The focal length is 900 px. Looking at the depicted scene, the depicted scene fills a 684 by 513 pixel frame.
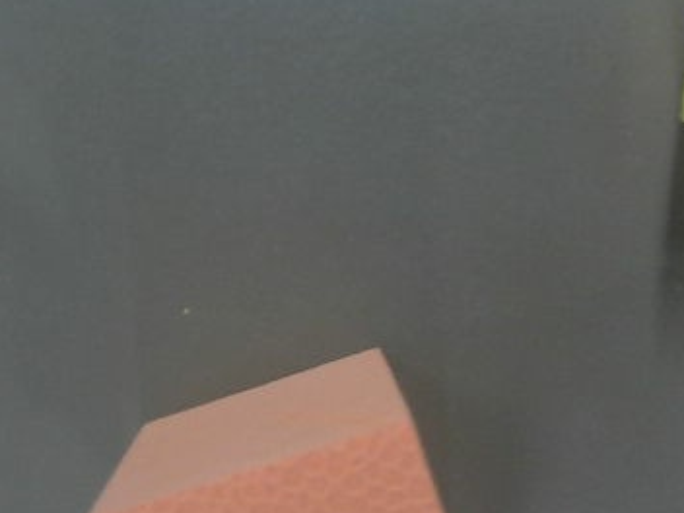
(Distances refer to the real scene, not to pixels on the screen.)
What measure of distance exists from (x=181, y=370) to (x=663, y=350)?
4.41 inches

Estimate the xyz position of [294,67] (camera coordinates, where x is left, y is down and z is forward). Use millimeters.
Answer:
(11, -43, 204)

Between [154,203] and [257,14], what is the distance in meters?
0.049

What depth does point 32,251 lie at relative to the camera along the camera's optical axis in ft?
0.676

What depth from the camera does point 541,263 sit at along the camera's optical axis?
0.210 m

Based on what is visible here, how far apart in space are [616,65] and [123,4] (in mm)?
114

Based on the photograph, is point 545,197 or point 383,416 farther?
point 545,197

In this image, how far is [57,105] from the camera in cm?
20.3

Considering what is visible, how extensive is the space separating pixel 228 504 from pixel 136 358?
0.076m

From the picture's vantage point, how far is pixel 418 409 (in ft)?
0.697

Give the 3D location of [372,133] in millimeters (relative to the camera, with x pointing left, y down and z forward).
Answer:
(-7, -28, 206)

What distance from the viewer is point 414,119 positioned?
20.6cm

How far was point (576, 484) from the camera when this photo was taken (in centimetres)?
21.6

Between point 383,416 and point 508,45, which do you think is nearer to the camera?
point 383,416

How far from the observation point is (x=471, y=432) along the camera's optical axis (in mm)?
214

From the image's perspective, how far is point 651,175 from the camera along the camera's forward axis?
209mm

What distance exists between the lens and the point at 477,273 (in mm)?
210

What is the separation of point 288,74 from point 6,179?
0.229 ft

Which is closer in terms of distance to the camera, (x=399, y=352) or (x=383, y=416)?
(x=383, y=416)

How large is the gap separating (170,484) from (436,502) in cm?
4.3

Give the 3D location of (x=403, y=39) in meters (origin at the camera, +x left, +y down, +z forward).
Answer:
(-0.014, -0.050, 0.204)
